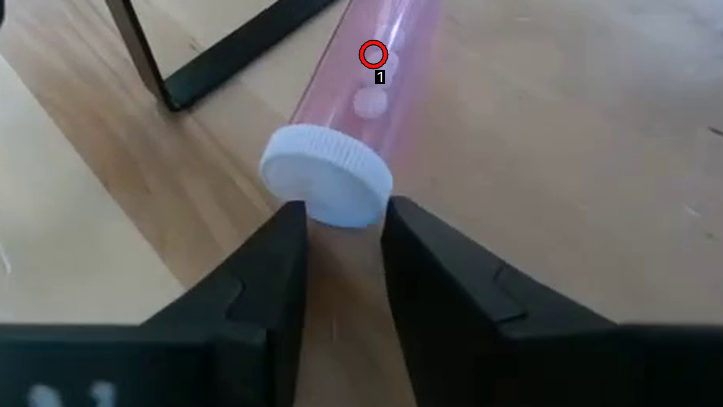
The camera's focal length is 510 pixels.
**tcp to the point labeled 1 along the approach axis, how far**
0.013 metres

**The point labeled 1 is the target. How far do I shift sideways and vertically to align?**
0.006 metres to the right, then 0.033 metres up

